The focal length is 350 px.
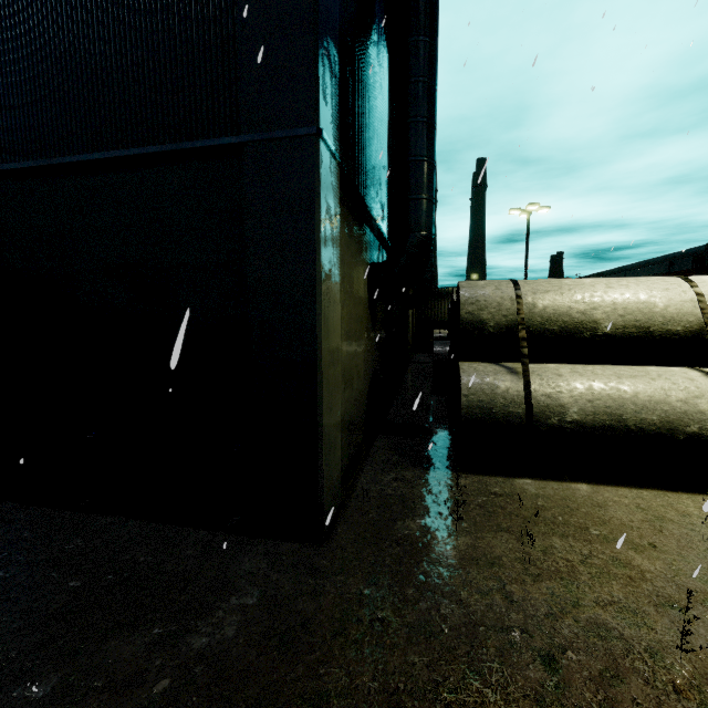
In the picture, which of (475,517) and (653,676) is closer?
(653,676)

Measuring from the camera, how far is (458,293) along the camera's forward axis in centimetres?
883

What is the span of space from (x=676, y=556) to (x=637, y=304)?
4431 millimetres

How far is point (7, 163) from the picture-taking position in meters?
5.34

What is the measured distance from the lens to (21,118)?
5.21 meters

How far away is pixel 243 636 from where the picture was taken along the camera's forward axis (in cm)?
327

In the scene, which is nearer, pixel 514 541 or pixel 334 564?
pixel 334 564

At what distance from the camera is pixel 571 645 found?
318 centimetres

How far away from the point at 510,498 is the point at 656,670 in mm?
2805

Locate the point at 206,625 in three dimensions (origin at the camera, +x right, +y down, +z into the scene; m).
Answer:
(-1.41, 2.60, 3.39)

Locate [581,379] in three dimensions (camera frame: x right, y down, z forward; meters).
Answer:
(4.14, 0.47, 6.45)

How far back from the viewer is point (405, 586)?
387 cm

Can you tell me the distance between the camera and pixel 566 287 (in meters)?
7.23

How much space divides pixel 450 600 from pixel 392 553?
90 cm

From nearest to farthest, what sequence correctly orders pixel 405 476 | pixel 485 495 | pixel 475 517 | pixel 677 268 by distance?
pixel 475 517 < pixel 485 495 < pixel 405 476 < pixel 677 268

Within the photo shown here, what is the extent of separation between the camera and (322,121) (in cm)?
423

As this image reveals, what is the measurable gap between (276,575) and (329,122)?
5523 millimetres

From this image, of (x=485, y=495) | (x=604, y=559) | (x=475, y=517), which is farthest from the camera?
(x=485, y=495)

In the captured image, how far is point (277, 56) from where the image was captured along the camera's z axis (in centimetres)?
411

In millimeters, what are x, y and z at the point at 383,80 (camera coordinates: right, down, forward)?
(856, -7994, 10336)

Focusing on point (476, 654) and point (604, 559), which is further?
point (604, 559)

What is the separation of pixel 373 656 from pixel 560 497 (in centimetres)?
419

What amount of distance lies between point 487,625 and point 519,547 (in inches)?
56.3
